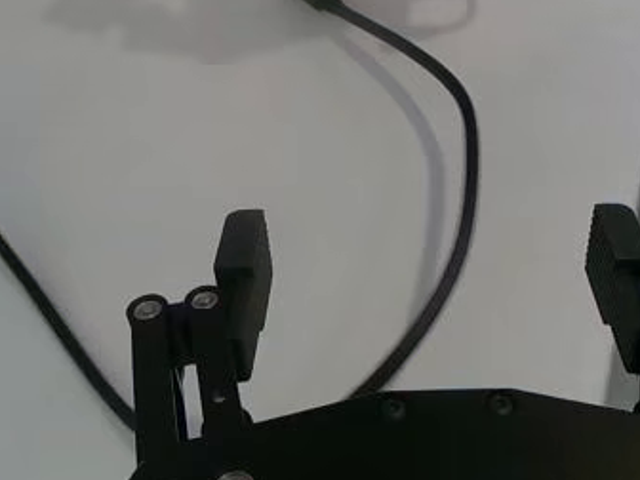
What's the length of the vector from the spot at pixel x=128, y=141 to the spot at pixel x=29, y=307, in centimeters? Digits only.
8.3
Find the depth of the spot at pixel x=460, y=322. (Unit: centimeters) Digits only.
27.2
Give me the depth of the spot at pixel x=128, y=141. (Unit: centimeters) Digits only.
34.7
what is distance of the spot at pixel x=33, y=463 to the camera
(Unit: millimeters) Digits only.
282
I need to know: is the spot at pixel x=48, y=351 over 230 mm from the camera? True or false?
True.
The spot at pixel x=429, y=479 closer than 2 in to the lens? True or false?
False.
